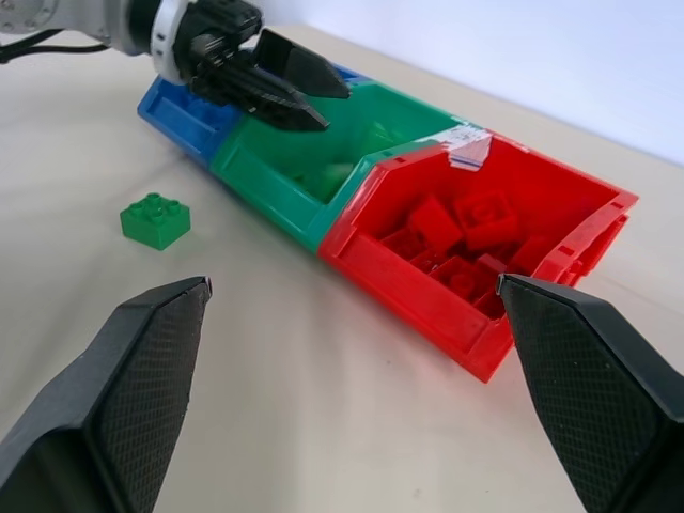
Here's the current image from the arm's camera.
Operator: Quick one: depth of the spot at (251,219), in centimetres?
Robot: 31.1 centimetres.
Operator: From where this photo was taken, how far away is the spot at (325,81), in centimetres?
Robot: 29.6 centimetres.
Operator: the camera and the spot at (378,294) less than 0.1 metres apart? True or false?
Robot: False.
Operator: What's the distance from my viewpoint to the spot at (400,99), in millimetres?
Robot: 363 millimetres.
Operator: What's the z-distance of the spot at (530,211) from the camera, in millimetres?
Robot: 307 millimetres.
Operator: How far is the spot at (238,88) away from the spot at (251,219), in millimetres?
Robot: 96 millimetres.
